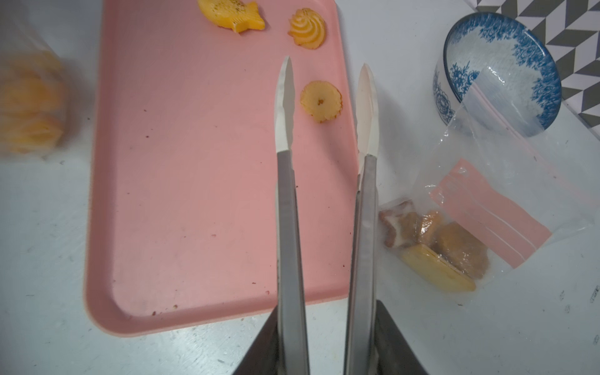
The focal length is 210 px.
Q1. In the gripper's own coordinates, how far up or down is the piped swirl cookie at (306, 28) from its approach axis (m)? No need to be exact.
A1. Up by 0.14 meters.

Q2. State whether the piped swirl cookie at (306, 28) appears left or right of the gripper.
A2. Left.

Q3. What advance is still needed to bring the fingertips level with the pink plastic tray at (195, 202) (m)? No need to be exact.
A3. 0.10 meters.

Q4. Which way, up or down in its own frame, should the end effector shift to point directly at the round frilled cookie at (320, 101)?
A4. Up.

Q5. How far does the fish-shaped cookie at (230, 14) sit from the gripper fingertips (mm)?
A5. 263 millimeters.

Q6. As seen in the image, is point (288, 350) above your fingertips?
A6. No.

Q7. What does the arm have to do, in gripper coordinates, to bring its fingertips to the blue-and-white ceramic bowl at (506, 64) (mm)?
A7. Right by 221 millimeters, then up by 107 millimeters, then forward by 224 millimeters.

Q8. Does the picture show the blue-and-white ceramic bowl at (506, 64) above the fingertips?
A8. Yes.

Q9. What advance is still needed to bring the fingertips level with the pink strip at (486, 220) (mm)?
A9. 73 millimeters.

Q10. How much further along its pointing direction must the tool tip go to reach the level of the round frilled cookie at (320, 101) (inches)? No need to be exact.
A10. 7 inches.

